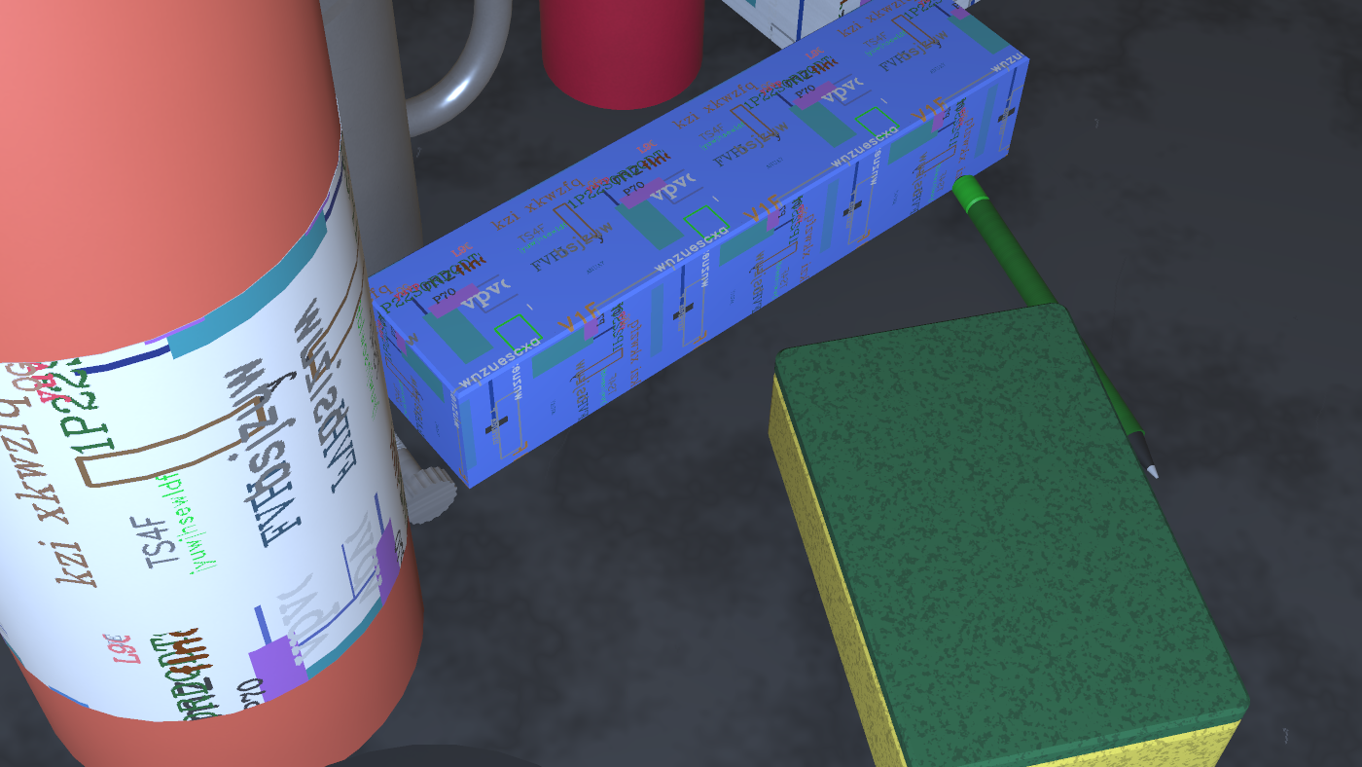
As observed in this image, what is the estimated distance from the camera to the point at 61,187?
0.812 feet

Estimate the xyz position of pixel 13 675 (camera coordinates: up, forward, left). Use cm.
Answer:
(-6.6, 41.4, 15.0)

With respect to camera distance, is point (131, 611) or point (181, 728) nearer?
point (131, 611)

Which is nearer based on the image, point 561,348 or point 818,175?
point 561,348

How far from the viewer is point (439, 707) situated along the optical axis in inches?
16.21

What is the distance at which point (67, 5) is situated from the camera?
0.227 m

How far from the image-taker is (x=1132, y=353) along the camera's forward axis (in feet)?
1.569

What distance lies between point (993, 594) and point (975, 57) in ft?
0.534

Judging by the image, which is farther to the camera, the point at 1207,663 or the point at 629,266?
the point at 629,266

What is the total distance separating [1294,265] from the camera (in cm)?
49.8

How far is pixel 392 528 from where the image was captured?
0.375m

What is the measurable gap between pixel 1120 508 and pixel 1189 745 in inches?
2.12

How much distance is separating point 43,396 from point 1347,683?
0.294 m

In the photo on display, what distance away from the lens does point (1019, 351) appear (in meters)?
0.436

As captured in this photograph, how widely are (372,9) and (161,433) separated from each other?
15.0 centimetres

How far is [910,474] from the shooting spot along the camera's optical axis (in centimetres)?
41.4

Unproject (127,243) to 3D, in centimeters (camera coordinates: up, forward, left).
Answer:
(2.0, 26.0, 7.8)
